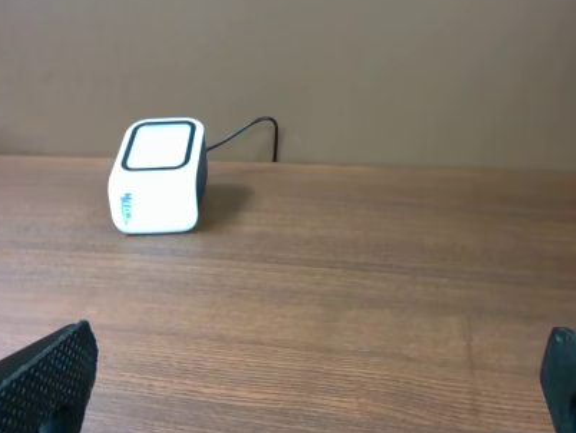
the scanner at (x=161, y=175) depth: 46.6 cm
the scanner at (x=161, y=175) left/right of gripper: left
